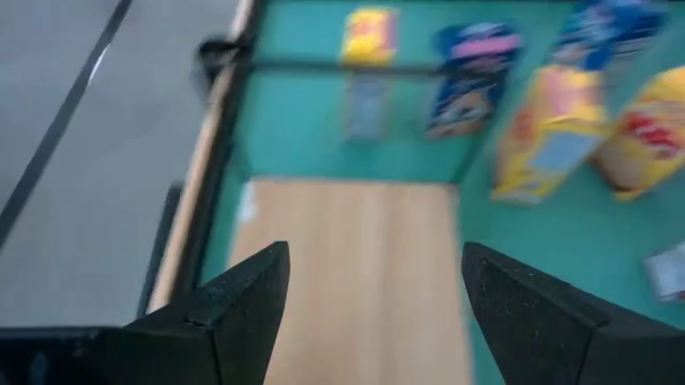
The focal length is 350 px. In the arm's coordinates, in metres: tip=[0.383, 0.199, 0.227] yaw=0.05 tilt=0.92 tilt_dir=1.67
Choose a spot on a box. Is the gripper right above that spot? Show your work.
Box: at (554, 134)
Spot straight below the gripper: (374, 348)
Offset right in the picture ≈ 0.152 m
Offset up in the picture ≈ 0.148 m
Picture right, in the arm's axes = (cos(yaw), sin(yaw)) = (cos(0.05), sin(0.05)) = (0.999, 0.050)
Picture up, in the arm's axes = (-sin(yaw), cos(yaw)) = (-0.050, 0.999)
Move = offset right · picture right + offset up · picture up = 0.152 · (0.999, 0.050) + 0.148 · (-0.050, 0.999) = (0.144, 0.155) m
Target = tip + move = (0.383, 0.199) + (0.144, 0.155) = (0.527, 0.354) m
Distance to move = √(0.144² + 0.155²) = 0.212 m
Lined up (within 0.02 m)? 0.212 ≥ 0.02, so no
